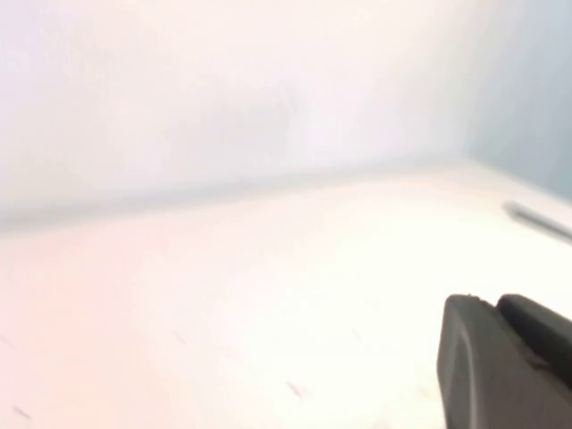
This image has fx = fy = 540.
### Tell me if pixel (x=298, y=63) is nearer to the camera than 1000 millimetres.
yes

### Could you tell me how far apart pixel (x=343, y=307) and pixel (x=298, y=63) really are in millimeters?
339 millimetres

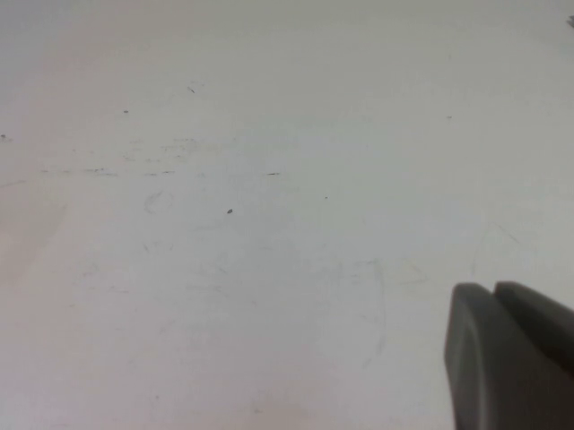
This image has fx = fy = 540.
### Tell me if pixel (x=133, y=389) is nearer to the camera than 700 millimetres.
yes

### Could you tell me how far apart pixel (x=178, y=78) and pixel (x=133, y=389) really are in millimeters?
375 millimetres

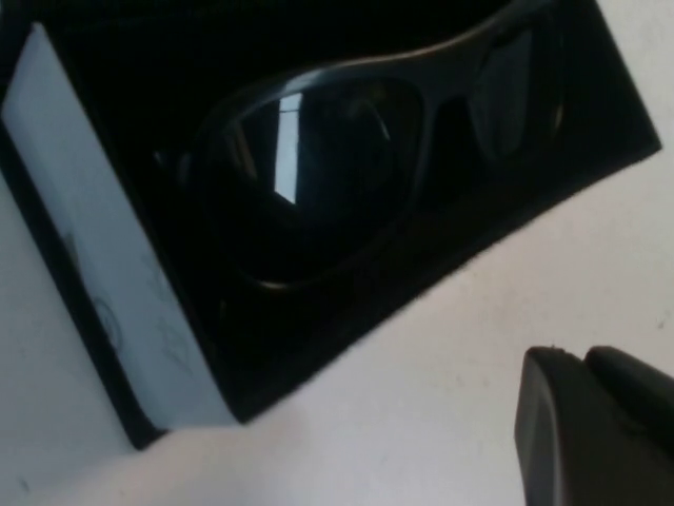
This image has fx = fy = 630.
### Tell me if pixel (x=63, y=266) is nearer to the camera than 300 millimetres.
yes

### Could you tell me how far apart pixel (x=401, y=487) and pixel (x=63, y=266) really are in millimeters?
91 millimetres

